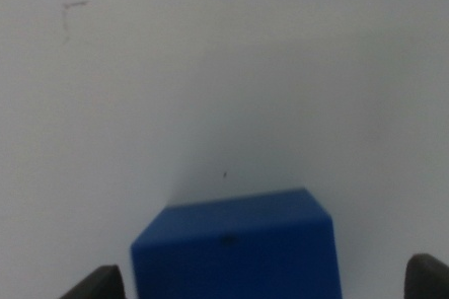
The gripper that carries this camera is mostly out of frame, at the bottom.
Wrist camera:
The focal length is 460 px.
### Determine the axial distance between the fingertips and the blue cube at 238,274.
0.011 m.

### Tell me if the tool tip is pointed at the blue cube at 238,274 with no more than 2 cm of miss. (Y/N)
Y.

